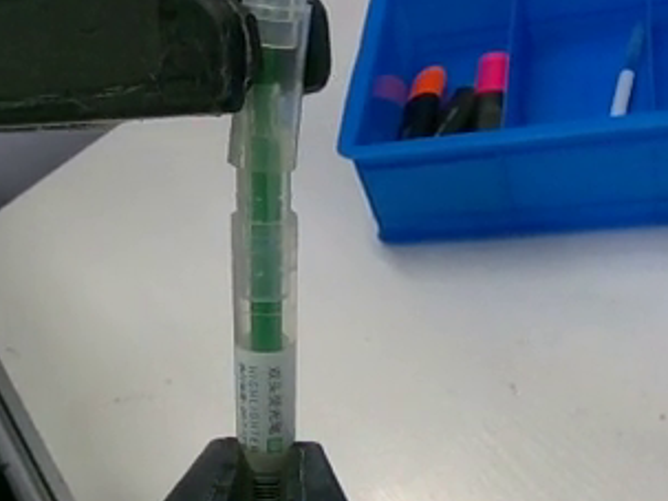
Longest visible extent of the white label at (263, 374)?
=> I'd put the white label at (263, 374) at 1.6 cm.
